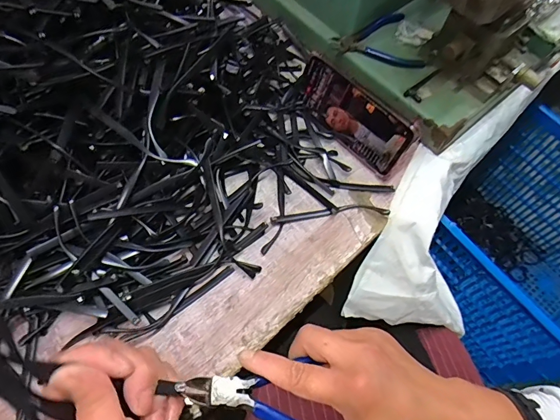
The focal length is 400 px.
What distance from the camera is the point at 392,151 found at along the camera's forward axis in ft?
1.536

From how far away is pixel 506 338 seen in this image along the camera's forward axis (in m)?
0.916

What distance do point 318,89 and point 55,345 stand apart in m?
0.404

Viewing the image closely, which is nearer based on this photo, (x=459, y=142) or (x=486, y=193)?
(x=459, y=142)

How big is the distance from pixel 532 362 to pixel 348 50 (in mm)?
826

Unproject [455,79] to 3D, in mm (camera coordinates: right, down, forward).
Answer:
(224, -167, 512)

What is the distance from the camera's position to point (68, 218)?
0.392 metres

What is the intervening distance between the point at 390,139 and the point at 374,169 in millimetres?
47

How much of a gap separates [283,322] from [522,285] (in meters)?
1.136

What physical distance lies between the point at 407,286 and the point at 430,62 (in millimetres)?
291

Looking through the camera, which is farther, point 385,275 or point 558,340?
point 558,340

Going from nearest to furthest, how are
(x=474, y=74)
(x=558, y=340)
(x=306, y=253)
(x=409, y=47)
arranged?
1. (x=306, y=253)
2. (x=474, y=74)
3. (x=409, y=47)
4. (x=558, y=340)

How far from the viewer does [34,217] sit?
392mm

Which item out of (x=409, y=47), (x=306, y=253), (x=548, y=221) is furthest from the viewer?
(x=548, y=221)

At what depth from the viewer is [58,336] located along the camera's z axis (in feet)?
1.276

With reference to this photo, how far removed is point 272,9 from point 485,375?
105.9 cm

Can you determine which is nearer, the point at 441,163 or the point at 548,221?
the point at 441,163

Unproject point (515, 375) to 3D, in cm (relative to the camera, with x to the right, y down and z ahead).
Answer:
(58.0, 40.7, 98.4)

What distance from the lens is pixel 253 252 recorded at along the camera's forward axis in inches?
17.42

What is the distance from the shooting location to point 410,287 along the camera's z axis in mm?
487

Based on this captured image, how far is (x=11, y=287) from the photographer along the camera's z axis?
0.368 m

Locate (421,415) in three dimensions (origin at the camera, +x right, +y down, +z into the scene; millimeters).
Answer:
(86, 125, 242)

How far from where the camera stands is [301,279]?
1.418 feet
